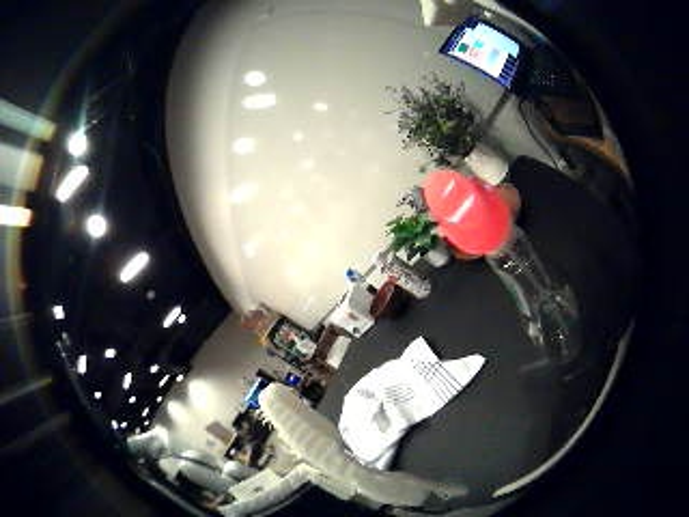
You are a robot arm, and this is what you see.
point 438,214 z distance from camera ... 8 cm
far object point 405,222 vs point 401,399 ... point 405,222
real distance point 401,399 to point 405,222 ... 48 cm
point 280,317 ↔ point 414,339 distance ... 228 cm
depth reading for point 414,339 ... 42 cm
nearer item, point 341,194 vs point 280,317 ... point 341,194
